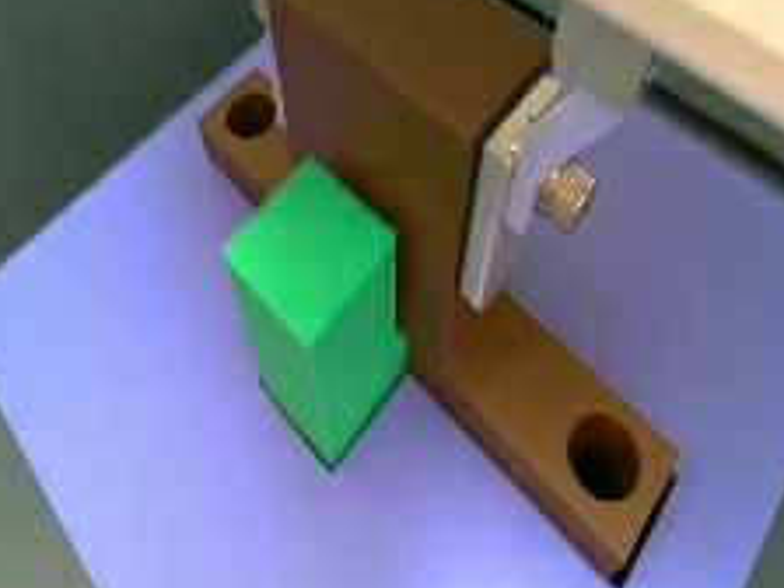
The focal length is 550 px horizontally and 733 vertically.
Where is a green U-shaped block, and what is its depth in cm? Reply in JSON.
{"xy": [313, 271], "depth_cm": 12.8}
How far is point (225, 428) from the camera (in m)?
0.17
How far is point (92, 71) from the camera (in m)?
0.27
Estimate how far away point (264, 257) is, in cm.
13.0
